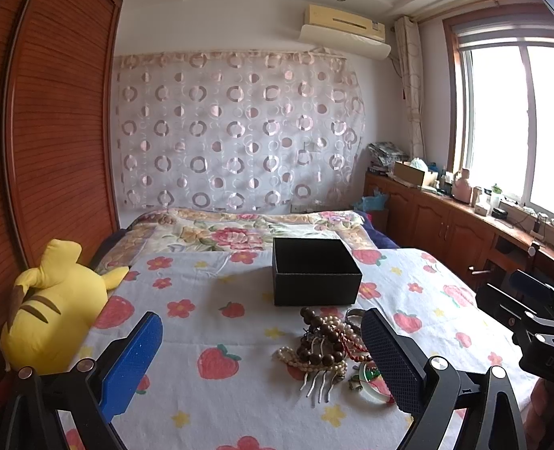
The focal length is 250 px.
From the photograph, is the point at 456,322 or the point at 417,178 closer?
the point at 456,322

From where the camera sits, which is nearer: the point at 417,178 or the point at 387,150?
the point at 417,178

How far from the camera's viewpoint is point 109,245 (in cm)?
98.5

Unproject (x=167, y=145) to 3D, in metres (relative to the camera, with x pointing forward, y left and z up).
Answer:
(1.944, 0.942, 0.712)

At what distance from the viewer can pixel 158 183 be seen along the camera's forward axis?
2038mm

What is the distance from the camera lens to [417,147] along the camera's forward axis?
1966 millimetres

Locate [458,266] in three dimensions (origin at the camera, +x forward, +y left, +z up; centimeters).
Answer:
(123.9, -115.7, -23.8)

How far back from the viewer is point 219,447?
0.148 meters

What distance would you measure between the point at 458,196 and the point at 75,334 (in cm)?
217.4

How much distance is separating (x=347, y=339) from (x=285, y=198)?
2090mm

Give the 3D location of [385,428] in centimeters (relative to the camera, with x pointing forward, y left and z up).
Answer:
(16.5, -11.3, -19.7)

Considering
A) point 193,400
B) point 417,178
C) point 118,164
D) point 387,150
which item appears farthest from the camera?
point 387,150

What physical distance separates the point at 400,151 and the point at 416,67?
895 mm

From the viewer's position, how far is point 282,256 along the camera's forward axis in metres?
0.451

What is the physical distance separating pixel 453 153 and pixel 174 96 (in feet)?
7.960

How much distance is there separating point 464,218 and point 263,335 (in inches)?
59.35

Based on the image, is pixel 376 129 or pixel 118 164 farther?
pixel 376 129

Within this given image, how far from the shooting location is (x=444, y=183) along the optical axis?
1673 millimetres

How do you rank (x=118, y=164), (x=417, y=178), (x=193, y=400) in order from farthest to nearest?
(x=118, y=164) → (x=417, y=178) → (x=193, y=400)

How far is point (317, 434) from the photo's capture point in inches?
6.57

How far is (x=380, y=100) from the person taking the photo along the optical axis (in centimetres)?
214.4

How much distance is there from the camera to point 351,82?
79.76 inches

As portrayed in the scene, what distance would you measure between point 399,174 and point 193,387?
83.13 inches
